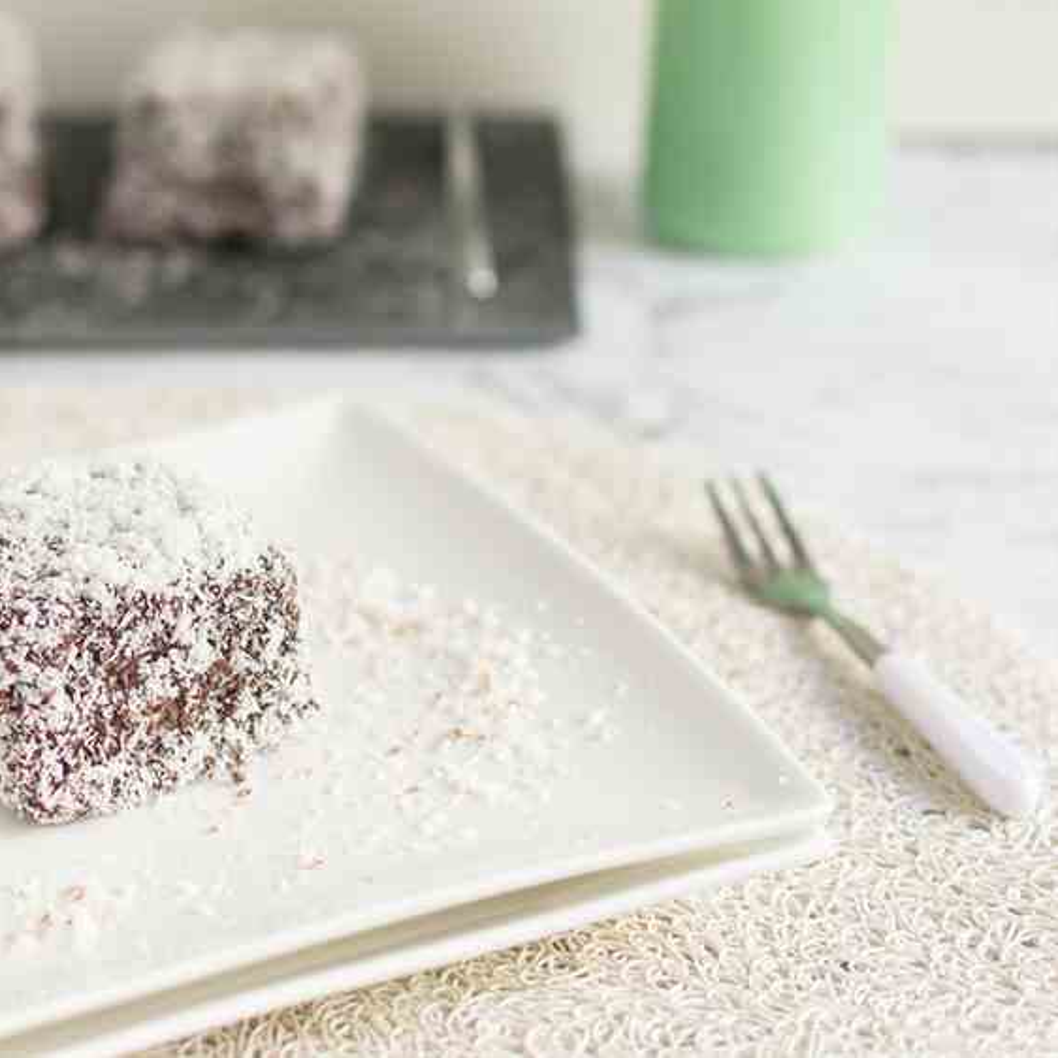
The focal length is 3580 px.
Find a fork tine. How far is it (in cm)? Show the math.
Location: (785, 524)
Edges: (759, 471), (808, 567)
Span in the image = √((808 − 759)² + (567 − 471)²) = 108 px
True span ≈ 2.8 cm
Depth = focal length × true span ÷ span in the image = 3580 × 2.8 ÷ 108 = 92.8 cm
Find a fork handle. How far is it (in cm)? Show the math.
Location: (961, 735)
Edges: (880, 657), (1036, 806)
Span in the image = √((1036 − 880)² + (806 − 657)²) = 216 px
True span ≈ 5.1 cm
Depth = focal length × true span ÷ span in the image = 3580 × 5.1 ÷ 216 = 84.5 cm
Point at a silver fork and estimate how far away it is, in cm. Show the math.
Location: (887, 663)
Edges: (706, 486), (1034, 806)
Span in the image = √((1034 − 706)² + (806 − 486)²) = 458 px
True span ≈ 11.0 cm
Depth = focal length × true span ÷ span in the image = 3580 × 11.0 ÷ 458 = 86.0 cm
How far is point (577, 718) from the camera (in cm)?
82.0
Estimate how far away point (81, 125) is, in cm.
128.0
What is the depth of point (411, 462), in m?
0.93
